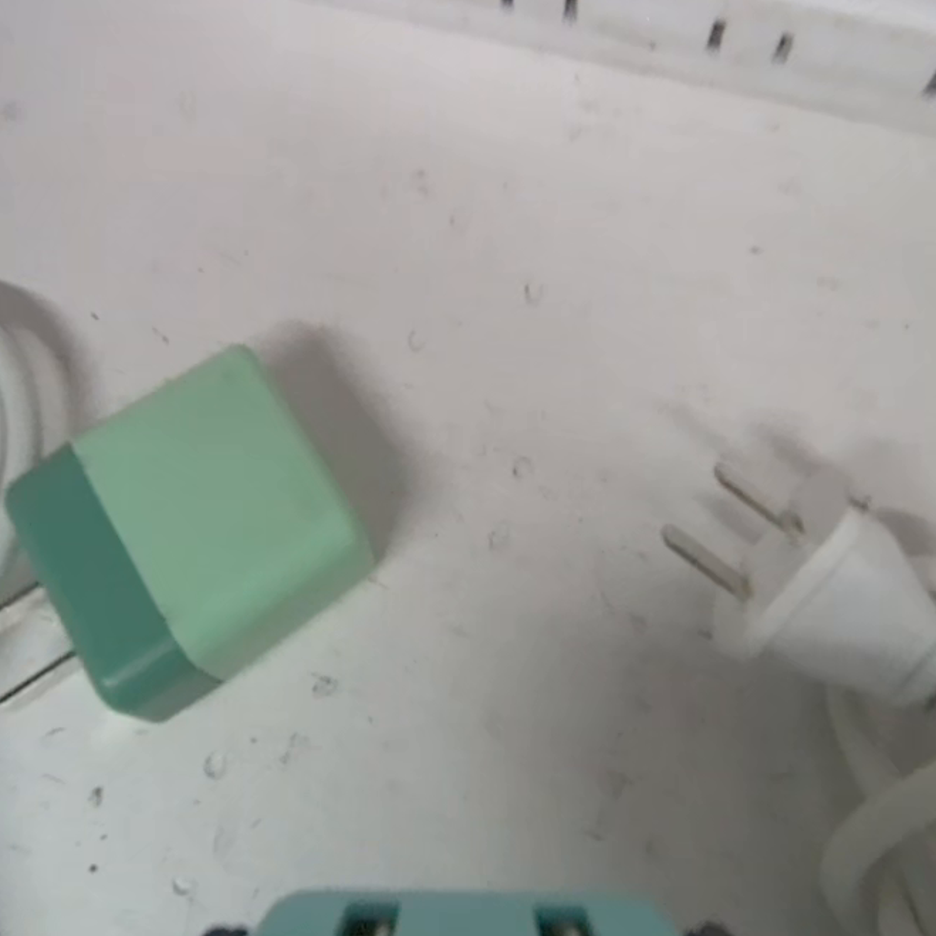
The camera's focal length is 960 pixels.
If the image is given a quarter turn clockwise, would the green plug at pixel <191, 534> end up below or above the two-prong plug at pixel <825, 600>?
above

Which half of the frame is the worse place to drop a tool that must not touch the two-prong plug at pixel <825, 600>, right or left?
right

